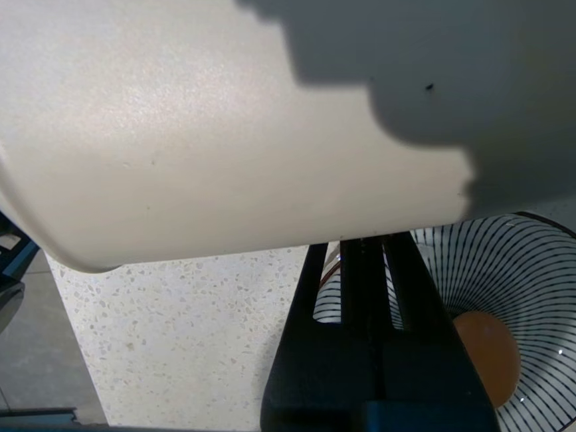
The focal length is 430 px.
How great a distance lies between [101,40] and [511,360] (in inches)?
9.45

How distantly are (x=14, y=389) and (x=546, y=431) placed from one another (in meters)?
1.468

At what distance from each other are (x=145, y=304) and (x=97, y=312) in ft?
0.105

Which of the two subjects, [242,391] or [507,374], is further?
[242,391]

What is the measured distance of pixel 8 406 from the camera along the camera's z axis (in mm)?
1313

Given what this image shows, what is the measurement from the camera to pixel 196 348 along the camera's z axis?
27.7cm

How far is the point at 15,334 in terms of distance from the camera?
123.2 centimetres

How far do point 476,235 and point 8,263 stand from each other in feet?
2.585

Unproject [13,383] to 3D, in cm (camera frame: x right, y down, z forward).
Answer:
(-80.2, 49.2, 128.6)

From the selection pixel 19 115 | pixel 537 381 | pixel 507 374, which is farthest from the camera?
pixel 537 381

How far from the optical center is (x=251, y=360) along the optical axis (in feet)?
0.916

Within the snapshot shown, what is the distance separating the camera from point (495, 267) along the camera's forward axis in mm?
233

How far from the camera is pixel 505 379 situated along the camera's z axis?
0.712 ft

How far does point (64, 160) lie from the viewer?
56mm

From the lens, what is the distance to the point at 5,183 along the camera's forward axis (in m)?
0.058

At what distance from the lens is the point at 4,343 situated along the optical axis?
1240mm

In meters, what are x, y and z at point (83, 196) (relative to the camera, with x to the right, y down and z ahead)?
(-0.028, -0.003, 0.061)

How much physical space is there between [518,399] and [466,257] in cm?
11.1

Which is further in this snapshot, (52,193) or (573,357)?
(573,357)

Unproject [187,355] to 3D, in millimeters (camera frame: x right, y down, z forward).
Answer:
(-65, 90, 280)

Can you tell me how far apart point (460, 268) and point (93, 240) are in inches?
8.33

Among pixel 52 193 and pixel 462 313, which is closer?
pixel 52 193

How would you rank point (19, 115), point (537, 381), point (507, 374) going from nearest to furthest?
point (19, 115), point (507, 374), point (537, 381)
